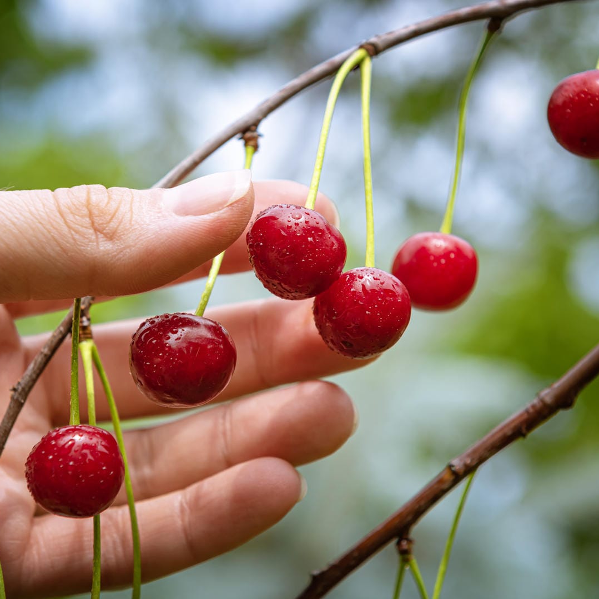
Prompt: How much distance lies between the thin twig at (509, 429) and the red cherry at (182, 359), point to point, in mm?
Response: 84mm

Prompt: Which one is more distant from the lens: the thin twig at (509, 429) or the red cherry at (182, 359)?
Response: the thin twig

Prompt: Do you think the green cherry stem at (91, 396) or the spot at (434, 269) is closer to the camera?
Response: the green cherry stem at (91, 396)

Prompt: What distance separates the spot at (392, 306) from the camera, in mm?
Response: 149mm

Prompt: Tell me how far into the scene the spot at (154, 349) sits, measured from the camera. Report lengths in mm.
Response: 149mm

